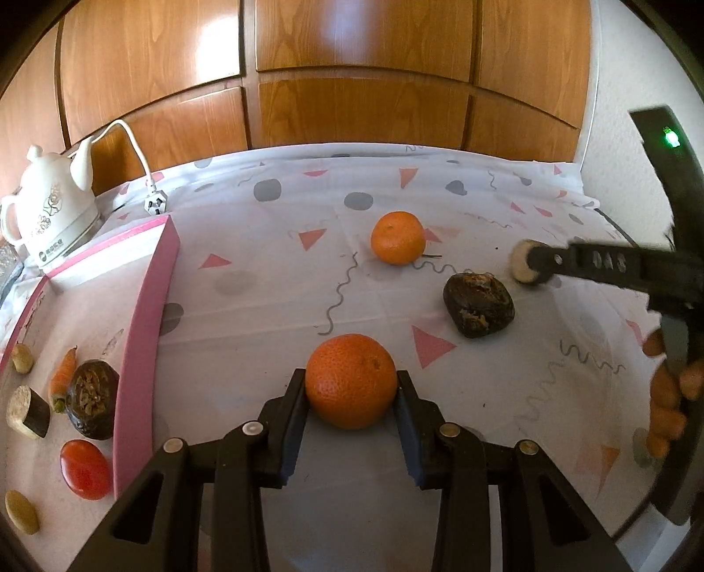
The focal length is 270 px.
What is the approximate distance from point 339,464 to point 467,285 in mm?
113

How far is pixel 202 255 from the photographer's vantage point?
19.1 cm

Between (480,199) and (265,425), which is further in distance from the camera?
(480,199)

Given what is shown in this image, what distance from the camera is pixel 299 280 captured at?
0.173 metres

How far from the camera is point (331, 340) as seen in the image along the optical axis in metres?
0.106

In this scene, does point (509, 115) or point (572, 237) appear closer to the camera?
point (572, 237)

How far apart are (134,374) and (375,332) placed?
123 mm

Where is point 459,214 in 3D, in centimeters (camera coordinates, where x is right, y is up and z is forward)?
(11.6, 9.6, 25.7)

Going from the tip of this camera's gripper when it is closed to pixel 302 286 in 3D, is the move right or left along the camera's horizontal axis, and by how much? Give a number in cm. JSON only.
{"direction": "left", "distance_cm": 2.9}

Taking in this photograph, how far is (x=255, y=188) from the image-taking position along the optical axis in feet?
0.834

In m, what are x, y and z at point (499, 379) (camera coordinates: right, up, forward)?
(0.078, -0.039, 0.123)

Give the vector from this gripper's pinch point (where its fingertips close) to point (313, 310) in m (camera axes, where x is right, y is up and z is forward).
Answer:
(-0.020, 0.032, 0.024)

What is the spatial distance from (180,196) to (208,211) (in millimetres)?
117

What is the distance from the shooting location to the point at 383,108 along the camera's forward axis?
13.56 inches

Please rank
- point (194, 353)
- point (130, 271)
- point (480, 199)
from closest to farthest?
point (194, 353)
point (130, 271)
point (480, 199)

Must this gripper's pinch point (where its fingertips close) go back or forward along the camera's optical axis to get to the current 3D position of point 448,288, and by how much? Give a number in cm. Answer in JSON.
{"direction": "forward", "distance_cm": 1.9}

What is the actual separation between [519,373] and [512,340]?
0.024 m

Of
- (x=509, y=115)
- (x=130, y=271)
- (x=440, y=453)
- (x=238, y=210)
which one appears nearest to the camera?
(x=440, y=453)

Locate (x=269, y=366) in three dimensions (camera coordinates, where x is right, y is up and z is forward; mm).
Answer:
(-39, -29, 125)

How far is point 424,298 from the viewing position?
16.6cm

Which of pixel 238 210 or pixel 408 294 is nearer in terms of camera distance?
pixel 408 294

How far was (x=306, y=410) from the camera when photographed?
0.328 ft

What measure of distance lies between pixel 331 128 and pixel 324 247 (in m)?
0.281

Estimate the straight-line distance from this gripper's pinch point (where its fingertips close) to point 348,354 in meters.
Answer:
0.038

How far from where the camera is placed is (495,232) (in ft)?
0.781

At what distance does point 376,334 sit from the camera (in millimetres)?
143

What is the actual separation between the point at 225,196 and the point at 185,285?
13.7cm
